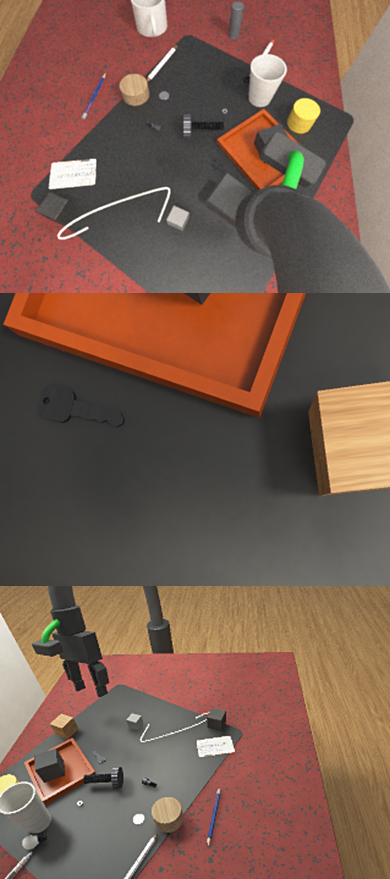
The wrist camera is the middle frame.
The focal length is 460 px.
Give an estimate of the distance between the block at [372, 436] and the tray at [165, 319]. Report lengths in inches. 5
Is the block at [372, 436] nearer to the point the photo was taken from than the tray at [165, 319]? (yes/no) Yes.
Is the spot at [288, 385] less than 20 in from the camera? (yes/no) Yes.
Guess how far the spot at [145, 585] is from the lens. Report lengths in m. 0.23
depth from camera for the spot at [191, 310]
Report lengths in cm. 25
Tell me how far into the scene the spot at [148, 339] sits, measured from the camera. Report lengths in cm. 25
